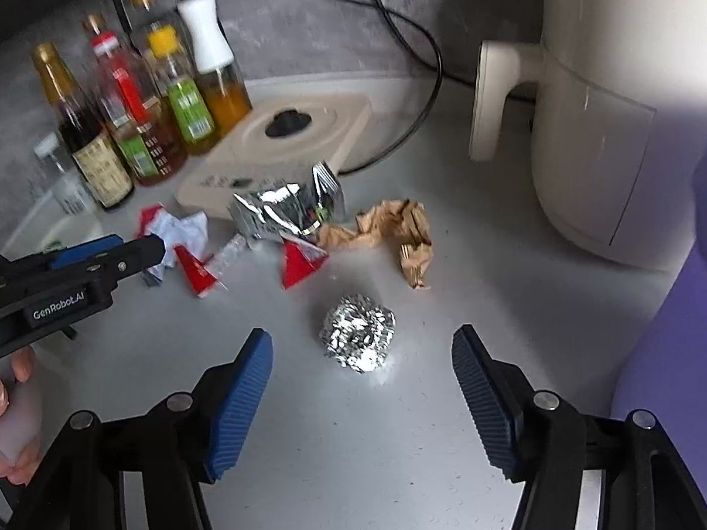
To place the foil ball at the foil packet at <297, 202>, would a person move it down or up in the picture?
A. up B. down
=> A. up
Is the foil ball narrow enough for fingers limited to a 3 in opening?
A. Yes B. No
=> A. Yes
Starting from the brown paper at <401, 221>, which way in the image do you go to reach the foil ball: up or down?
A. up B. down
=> B. down
